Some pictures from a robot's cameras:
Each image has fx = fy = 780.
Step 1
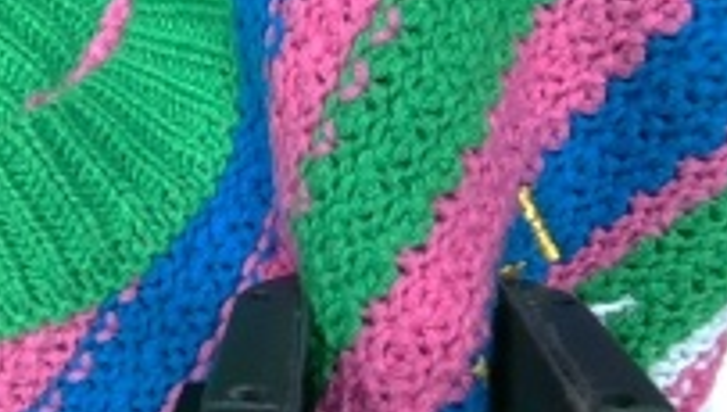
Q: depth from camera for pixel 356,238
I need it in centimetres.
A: The camera is separated from pixel 356,238 by 8.4 cm.
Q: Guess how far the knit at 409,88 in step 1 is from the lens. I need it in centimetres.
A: The camera is separated from the knit at 409,88 in step 1 by 8.7 cm.
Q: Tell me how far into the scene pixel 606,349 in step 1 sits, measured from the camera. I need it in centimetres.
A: Pixel 606,349 in step 1 is at a depth of 7.6 cm.
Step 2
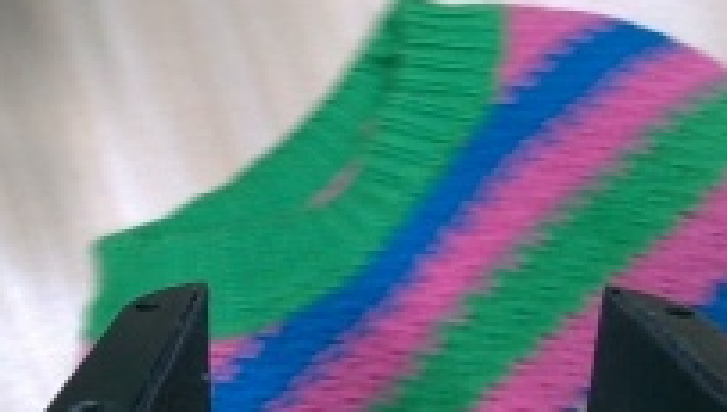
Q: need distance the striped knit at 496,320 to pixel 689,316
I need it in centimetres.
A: The segment joining the striped knit at 496,320 and pixel 689,316 has a length of 7.4 cm.
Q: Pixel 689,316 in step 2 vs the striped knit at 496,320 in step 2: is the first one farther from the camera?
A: No
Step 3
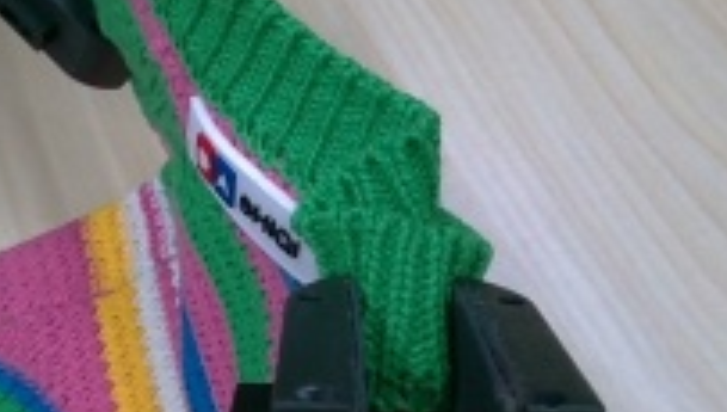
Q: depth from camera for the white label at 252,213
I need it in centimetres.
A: The range from the camera to the white label at 252,213 is 14.3 cm.
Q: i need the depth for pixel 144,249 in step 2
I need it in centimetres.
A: Seen from the camera, pixel 144,249 in step 2 lies at a depth of 17.5 cm.
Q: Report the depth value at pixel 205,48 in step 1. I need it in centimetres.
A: Judging by eye, pixel 205,48 in step 1 is 9.8 cm from the camera.
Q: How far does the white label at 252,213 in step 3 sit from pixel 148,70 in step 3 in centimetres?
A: The estimated distance from the white label at 252,213 in step 3 to pixel 148,70 in step 3 is 4.8 cm.
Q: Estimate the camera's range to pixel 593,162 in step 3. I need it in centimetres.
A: The camera sees pixel 593,162 in step 3 at a depth of 26.8 cm.
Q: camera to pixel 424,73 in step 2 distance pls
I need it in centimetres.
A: Pixel 424,73 in step 2 is at a depth of 18.9 cm.
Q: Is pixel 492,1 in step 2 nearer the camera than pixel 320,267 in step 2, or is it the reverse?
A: Of pixel 492,1 in step 2 and pixel 320,267 in step 2, nearest the camera position is pixel 320,267 in step 2.
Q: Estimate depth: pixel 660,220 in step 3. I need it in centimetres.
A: Looking through the camera, pixel 660,220 in step 3 is about 25.7 cm away.
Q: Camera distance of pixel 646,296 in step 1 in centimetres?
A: Relative to the camera, pixel 646,296 in step 1 sits at a depth of 9.4 cm.
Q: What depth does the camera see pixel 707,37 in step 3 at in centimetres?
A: Pixel 707,37 in step 3 lies at roughly 29.4 cm from the camera.
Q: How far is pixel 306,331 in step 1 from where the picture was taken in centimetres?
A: The distance between the lens and pixel 306,331 in step 1 is 8.2 cm.
